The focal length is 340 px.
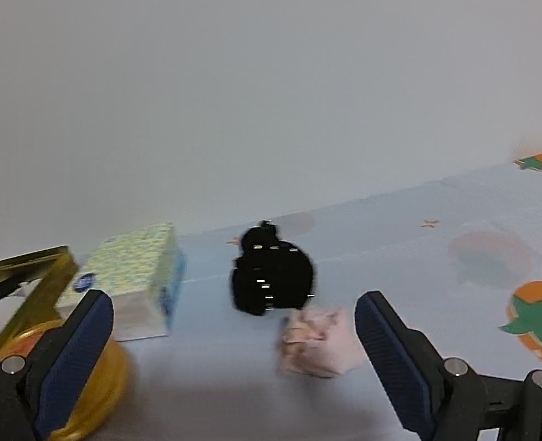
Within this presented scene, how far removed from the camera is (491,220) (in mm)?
304

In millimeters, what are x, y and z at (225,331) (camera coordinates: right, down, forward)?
(-34, 88, 258)

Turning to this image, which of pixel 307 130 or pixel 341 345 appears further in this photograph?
pixel 307 130

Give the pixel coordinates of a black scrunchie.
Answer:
[270,279]

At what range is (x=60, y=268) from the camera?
1.045 feet

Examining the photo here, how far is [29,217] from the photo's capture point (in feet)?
1.36

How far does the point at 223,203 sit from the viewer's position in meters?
0.42

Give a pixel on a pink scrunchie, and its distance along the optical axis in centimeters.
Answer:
(317,343), 18.7 centimeters

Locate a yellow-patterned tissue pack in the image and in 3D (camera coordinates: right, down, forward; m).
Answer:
(129, 279), at (-0.111, 0.048, 0.253)

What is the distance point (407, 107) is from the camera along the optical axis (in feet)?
1.24

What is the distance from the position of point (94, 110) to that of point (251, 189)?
219mm

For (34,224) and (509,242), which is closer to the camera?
(509,242)

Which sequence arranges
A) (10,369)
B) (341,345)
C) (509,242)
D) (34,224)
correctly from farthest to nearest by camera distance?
(34,224) > (509,242) > (341,345) > (10,369)

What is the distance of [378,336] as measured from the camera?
0.311 feet

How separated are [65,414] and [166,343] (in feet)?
0.65

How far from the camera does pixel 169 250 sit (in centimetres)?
32.5

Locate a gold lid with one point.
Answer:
[85,396]

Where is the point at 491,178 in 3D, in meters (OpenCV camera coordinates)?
(0.297, -0.050, 0.383)

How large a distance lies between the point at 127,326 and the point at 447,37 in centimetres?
46.9

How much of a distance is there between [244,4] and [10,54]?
31.5 cm

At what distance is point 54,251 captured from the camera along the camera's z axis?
36.4cm
